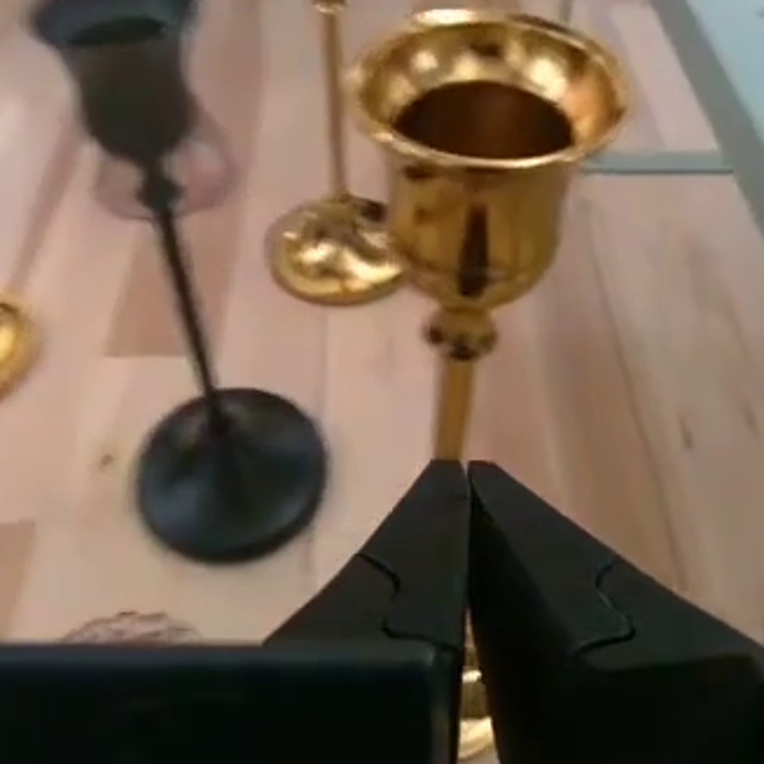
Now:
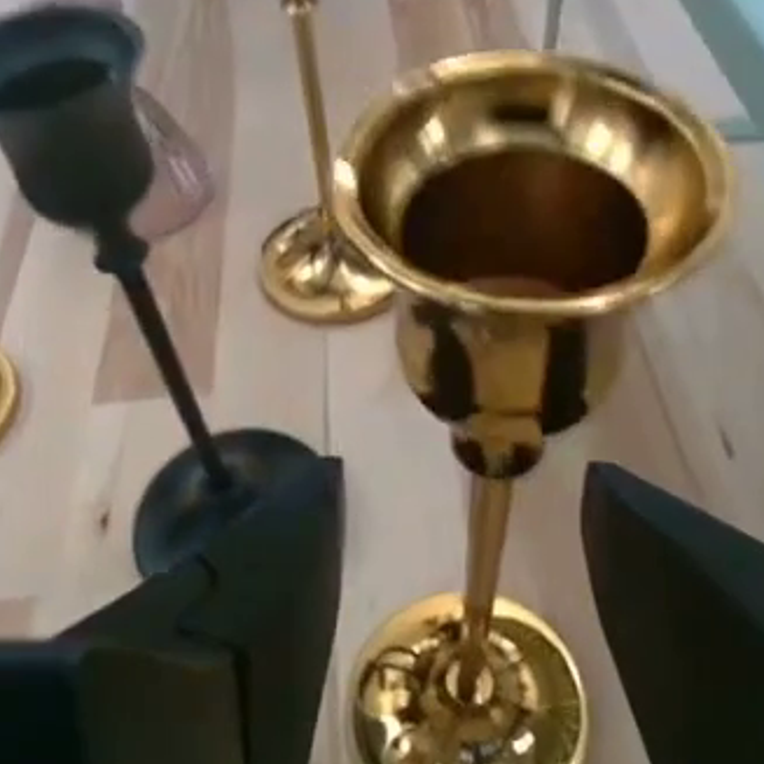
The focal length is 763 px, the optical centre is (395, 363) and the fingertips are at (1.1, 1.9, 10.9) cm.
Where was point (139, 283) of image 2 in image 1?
[171, 220]
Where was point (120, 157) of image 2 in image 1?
[169, 100]
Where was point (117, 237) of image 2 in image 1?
[157, 175]
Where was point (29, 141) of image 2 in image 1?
[98, 73]
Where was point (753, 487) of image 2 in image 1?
[707, 477]
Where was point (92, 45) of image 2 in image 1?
[154, 5]
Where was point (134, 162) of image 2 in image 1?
[179, 106]
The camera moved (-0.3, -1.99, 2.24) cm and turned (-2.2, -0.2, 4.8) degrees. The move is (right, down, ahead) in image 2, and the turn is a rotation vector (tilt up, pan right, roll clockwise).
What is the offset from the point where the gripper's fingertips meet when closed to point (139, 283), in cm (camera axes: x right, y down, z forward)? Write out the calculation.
Same point in image 1: (171, 220)
Lens distortion: small
Without the rotation = (171, 220) rotated by (2.2, 0.2, -4.8) degrees = (160, 209)
Parallax in y = 209 − 283 = -74 px
Pixels from centre = 209 − 363 = -154 px
Depth = (focal length × move down − pixels from centre × move ahead) / parallax = (763 × (-1.99) − (-154) × 2.24) / (-74) = (-1518.37 − (-344.96)) / (-74) = -1173.41 / (-74) = 15.9 cm
Right of the camera = (x − centre x) × depth / focal length = (139 − 395) × 15.9 / 763 = -5.3 cm
Down from the camera = (y − centre y) × depth / focal length = (283 − 363) × 15.9 / 763 = -1.7 cm
From the fingertips = (right, down, depth) − fingertips = (-5.3, -1.7, 15.9) − (1.1, 1.9, 10.9) = (-6.4, -3.6, 5.0) cm
Between the fingers? no
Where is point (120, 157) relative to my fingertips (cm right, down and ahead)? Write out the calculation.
Same point in image 1: (169, 100)
Lens distortion: small
Without the rotation = (169, 100) rotated by (2.2, 0.2, -4.8) degrees = (146, 87)
Parallax in y = 87 − 157 = -70 px
Pixels from centre = 87 − 363 = -276 px
Depth = (focal length × move down − pixels from centre × move ahead) / parallax = (763 × (-1.99) − (-276) × 2.24) / (-70) = (-1518.37 − (-618.24)) / (-70) = -900.13 / (-70) = 12.9 cm
Right of the camera = (x − centre x) × depth / focal length = (120 − 395) × 12.9 / 763 = -4.6 cm
Down from the camera = (y − centre y) × depth / focal length = (157 − 363) × 12.9 / 763 = -3.5 cm
From the fingertips = (right, down, depth) − fingertips = (-4.6, -3.5, 12.9) − (1.1, 1.9, 10.9) = (-5.7, -5.4, 2.0) cm
Between the fingers? no
